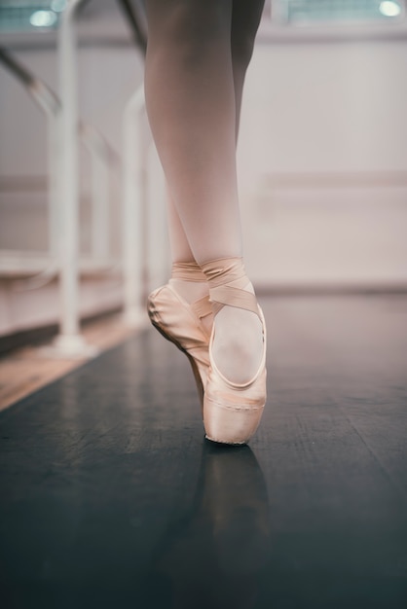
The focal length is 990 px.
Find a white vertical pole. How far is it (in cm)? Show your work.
Pixel: (132, 207)
Edges: (132, 324), (142, 85)
Apparent size = √((142 − 132)² + (324 − 85)²) = 239 px
Real size ≈ 88.8 cm
Depth = focal length × real size ÷ apparent size = 990 × 88.8 ÷ 239 = 367.8 cm
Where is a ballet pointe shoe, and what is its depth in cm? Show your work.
Pixel: (221, 392)
Edges: (229, 260), (235, 443)
Apparent size = √((235 − 229)² + (443 − 260)²) = 183 px
Real size ≈ 23.6 cm
Depth = focal length × real size ÷ apparent size = 990 × 23.6 ÷ 183 = 127.7 cm
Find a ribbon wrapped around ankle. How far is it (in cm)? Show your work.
Pixel: (229, 284)
Edges: (211, 260), (259, 316)
Apparent size = √((259 − 211)² + (316 − 260)²) = 74 px
Real size ≈ 9.6 cm
Depth = focal length × real size ÷ apparent size = 990 × 9.6 ÷ 74 = 128.4 cm
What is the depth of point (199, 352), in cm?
135.8
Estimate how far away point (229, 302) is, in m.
1.282
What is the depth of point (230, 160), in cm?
127.4
